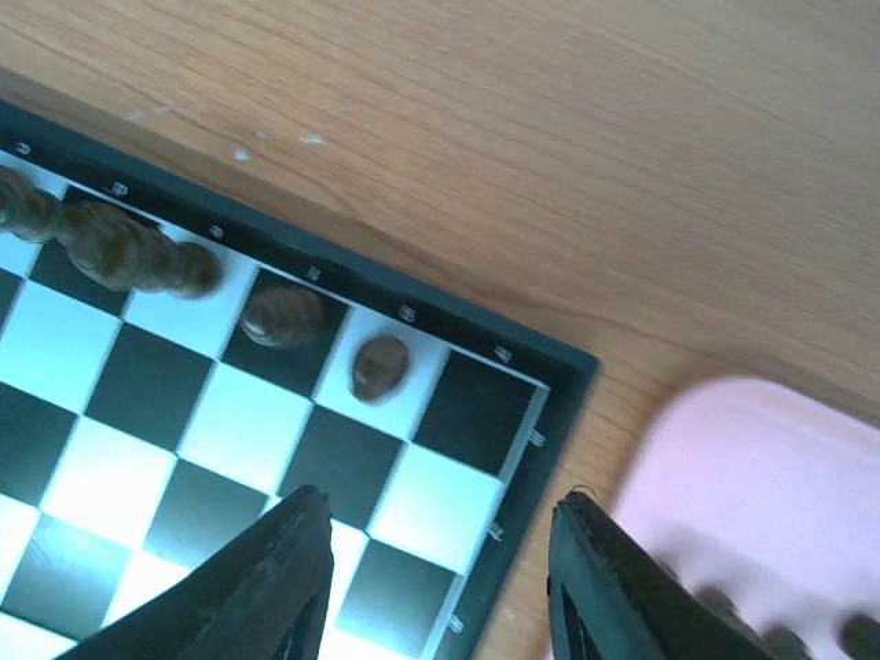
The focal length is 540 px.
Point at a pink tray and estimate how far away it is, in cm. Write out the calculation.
Pixel: (750, 491)
Opposite edges: (729, 596), (820, 404)
Span in the image = sqrt((820 - 729)^2 + (596 - 404)^2) = 212 px
True span ≈ 7.2 cm
Distance from the camera = focal length * true span / span in the image = 540 * 7.2 / 212 = 18.3 cm
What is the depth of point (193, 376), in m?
0.163
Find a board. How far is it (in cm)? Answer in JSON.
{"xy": [157, 429], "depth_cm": 16.2}
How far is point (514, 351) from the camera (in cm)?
16.6
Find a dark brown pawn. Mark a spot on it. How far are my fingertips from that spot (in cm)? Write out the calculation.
Where the fingertips would meet: at (446, 520), depth ≈ 9.5 cm
Dark brown pawn: at (282, 316), depth ≈ 12.5 cm
Forward = object depth - fingertip depth = 12.5 - 9.5 = 3.0 cm
Right of the fingertips ≈ -3.8 cm
Down from the fingertips ≈ -3.7 cm
Distance = sqrt(forward^2 + right^2 + down^2) = sqrt(3.0^2 + (-3.8)^2 + (-3.7)^2) = 6.1 cm
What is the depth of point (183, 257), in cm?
14.4
